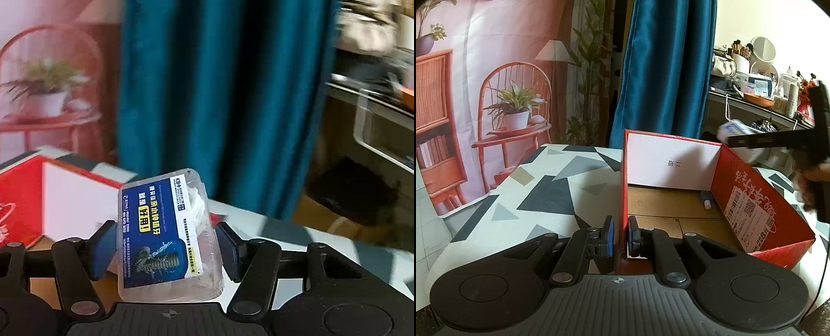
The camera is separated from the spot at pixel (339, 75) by 56.0 centimeters.
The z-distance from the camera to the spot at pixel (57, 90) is 85.7 centimeters.
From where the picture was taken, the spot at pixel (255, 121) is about 49.2 centimeters away.
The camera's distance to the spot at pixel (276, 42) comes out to 42.4 centimeters.
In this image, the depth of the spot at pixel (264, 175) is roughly 54.3 centimeters.
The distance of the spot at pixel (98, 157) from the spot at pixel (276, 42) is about 88.6 centimeters.
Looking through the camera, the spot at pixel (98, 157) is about 108.1 centimeters away.
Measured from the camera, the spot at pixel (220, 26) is 39.6 centimeters away.
